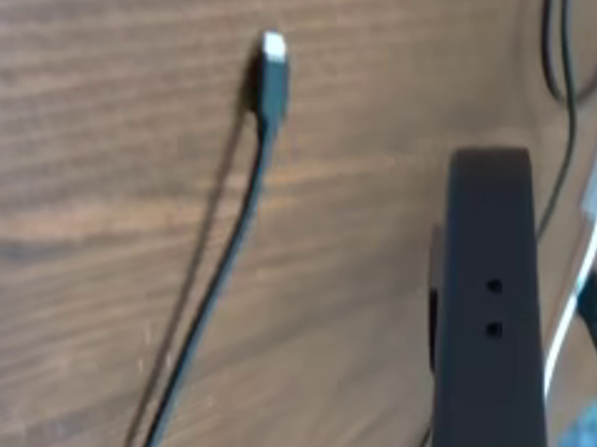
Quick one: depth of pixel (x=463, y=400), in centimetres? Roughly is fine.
8cm, roughly.

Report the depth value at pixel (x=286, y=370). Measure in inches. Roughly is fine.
It's about 15in away.

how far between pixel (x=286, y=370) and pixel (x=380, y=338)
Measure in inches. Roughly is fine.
Roughly 3in in a straight line.

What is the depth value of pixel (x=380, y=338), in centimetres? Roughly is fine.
It's roughly 43cm from the lens.

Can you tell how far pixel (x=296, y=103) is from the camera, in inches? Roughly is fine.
Somewhere near 12in.

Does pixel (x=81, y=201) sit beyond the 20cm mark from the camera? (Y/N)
Y.

